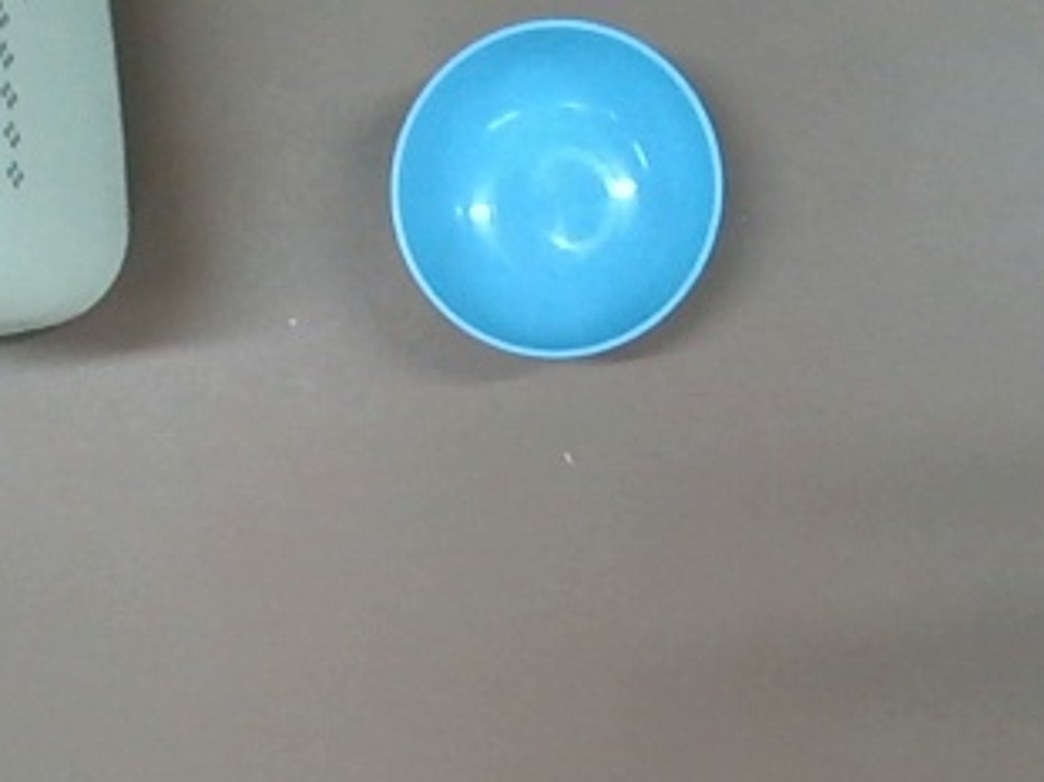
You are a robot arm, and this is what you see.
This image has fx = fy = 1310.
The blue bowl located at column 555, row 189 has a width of 5.3 in.
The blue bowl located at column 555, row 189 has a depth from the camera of 22.3 in.
